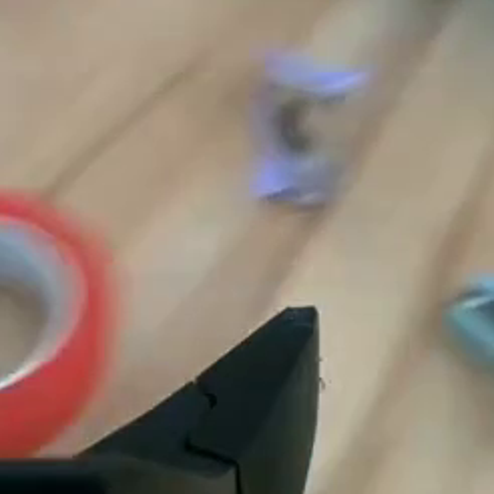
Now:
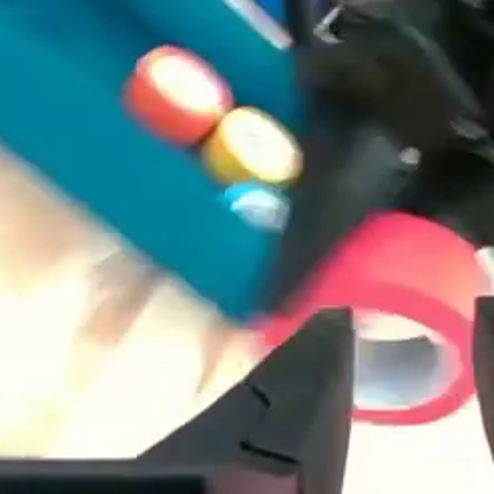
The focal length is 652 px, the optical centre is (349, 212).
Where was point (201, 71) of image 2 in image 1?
out of view
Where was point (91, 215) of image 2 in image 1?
out of view
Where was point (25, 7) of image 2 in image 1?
out of view
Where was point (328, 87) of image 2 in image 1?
out of view
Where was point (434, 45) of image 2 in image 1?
out of view
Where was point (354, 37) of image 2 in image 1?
out of view
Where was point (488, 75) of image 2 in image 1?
out of view
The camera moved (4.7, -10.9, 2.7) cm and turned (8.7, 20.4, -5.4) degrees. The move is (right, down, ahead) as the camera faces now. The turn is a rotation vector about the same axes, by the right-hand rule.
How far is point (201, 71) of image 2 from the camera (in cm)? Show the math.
Same point in image 1: out of view, so can't triangulate
Depth by eye: about 43.1 cm
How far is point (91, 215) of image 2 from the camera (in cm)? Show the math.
Same point in image 1: out of view, so can't triangulate
Depth by eye: about 33.6 cm
